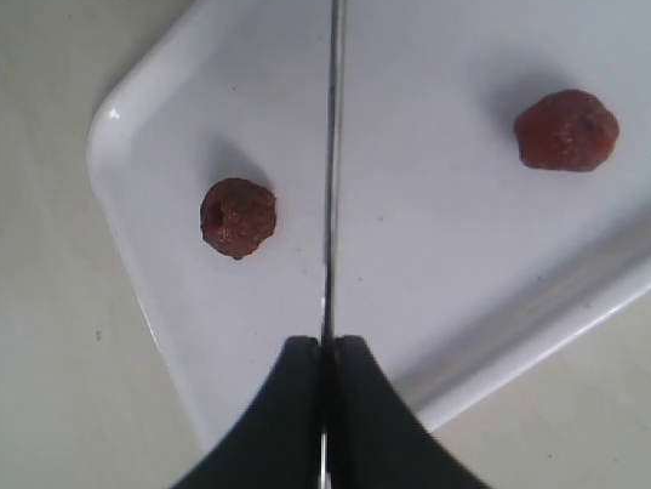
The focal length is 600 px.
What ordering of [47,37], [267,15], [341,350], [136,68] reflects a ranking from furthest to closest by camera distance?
[47,37], [136,68], [267,15], [341,350]

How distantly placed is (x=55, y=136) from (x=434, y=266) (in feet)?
0.71

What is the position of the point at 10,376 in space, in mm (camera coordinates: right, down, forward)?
(-157, 65, 303)

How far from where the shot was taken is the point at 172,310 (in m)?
0.25

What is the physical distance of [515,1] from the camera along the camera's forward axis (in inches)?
7.73

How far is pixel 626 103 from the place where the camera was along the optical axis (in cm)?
17.7

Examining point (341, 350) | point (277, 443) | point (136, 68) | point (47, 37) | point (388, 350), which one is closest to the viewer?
point (277, 443)

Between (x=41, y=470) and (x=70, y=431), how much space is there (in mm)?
26

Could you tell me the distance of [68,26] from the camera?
0.31 m

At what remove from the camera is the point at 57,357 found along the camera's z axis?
0.944 ft

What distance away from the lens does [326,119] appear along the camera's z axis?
228 mm

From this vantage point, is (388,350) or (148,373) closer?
(388,350)

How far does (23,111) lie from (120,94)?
8.2cm

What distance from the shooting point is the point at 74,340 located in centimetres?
28.3

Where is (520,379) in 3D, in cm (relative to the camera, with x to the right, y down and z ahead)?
(5.9, 4.1, 18.4)

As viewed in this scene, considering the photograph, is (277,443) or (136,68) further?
(136,68)

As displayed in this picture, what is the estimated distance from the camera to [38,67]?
323 mm

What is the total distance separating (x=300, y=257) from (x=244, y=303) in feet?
0.10

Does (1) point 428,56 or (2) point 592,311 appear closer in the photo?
(2) point 592,311

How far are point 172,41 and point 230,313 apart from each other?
0.413 feet

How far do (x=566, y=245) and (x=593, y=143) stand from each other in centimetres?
3.3

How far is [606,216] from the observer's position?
0.18 metres

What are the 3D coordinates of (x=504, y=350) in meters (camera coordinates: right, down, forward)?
(0.055, 0.032, 0.186)
